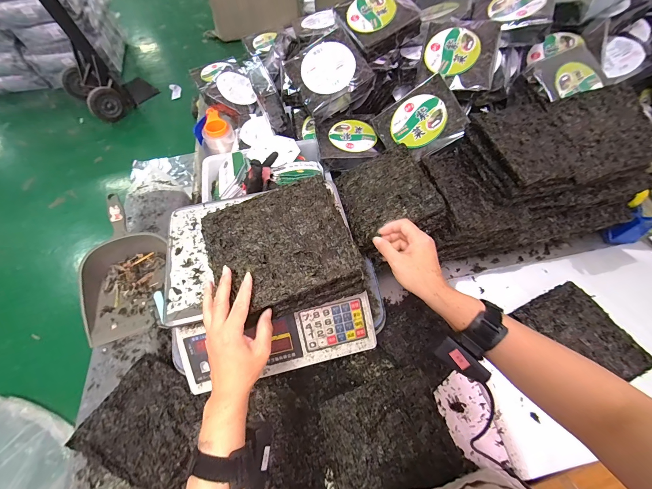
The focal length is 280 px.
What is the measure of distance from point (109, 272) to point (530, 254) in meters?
1.141

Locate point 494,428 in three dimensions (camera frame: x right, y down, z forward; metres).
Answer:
(0.362, 0.395, 0.602)

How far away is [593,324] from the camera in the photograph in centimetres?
62.5

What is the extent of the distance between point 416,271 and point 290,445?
0.456 m

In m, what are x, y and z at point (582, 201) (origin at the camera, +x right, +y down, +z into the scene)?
(0.633, -0.105, 0.692)

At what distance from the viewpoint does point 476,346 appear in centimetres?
35.1

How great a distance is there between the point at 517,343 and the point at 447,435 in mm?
268

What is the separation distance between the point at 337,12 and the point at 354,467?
1.160 m

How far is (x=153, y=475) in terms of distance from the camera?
50.3 centimetres

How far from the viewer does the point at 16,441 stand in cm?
116.7

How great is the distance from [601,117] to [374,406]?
2.594 ft

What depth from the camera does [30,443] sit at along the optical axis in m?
1.147

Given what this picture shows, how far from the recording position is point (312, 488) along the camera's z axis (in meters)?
0.540

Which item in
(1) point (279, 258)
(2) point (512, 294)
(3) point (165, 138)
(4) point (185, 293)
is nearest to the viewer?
(1) point (279, 258)

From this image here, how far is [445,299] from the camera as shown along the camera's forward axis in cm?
35.8

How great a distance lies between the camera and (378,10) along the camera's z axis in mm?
807

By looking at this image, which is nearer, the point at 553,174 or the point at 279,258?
the point at 279,258

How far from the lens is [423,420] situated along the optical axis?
0.492 meters

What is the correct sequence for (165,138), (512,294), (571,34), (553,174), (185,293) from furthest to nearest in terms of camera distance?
1. (165,138)
2. (571,34)
3. (512,294)
4. (553,174)
5. (185,293)

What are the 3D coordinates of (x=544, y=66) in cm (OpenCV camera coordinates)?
(56.5, -46.2, 72.6)

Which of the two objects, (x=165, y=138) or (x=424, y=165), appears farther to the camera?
(x=165, y=138)

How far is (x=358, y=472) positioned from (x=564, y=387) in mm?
330

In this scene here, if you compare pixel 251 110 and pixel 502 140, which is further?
pixel 251 110
